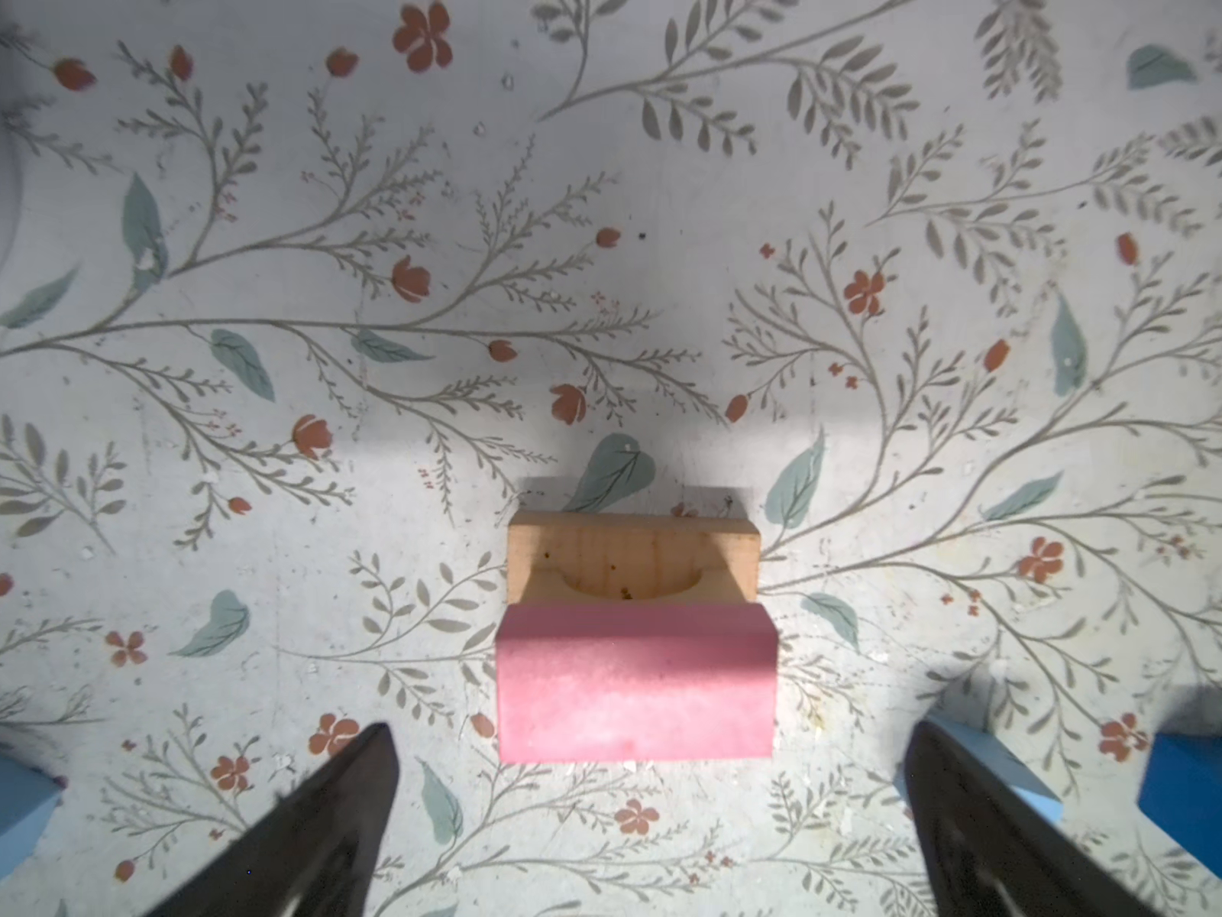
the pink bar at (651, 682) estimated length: 6.0cm.
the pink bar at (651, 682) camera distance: 11.2cm.
